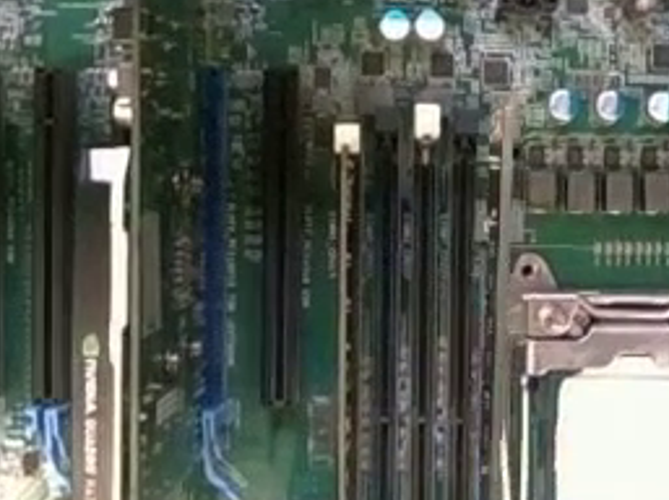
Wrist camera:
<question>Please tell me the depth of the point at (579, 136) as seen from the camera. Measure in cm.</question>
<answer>approximately 27.6 cm</answer>
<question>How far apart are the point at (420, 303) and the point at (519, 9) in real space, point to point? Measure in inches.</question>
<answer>approximately 3.3 in</answer>
